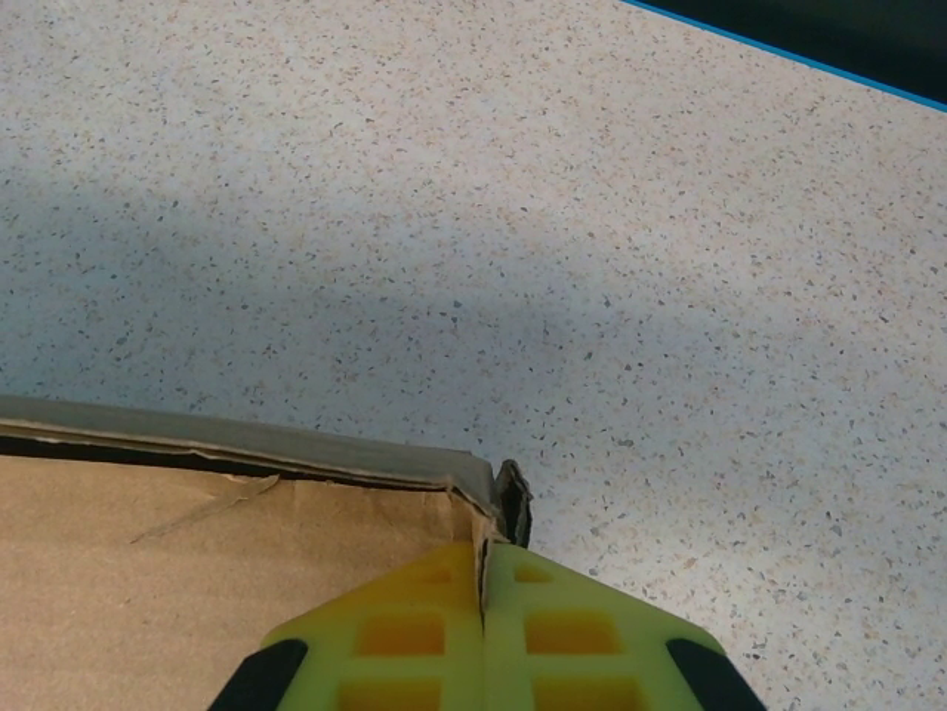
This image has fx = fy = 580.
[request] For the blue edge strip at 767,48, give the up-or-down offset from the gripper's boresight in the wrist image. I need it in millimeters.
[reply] 90 mm up.
